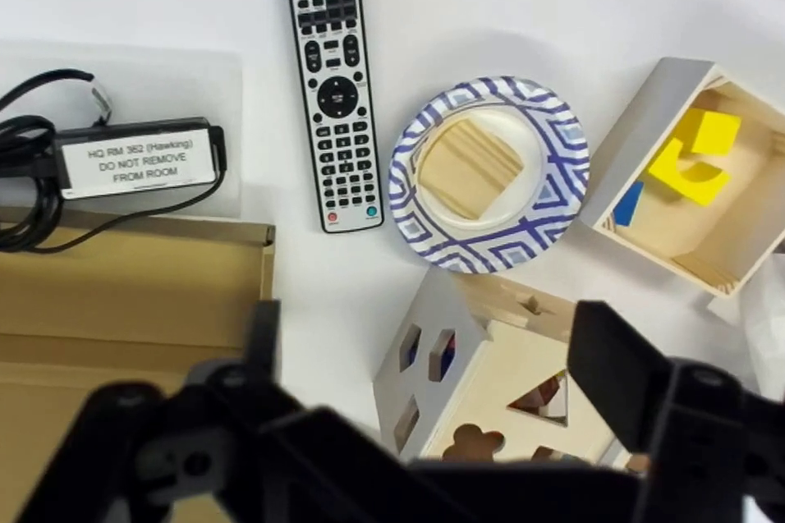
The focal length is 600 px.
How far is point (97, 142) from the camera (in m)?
0.40
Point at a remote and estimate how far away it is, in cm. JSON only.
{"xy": [337, 103], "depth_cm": 44.8}
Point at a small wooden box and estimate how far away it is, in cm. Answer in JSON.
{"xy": [759, 201], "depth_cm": 48.0}
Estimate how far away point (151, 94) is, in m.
0.45
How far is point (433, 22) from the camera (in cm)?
44.5
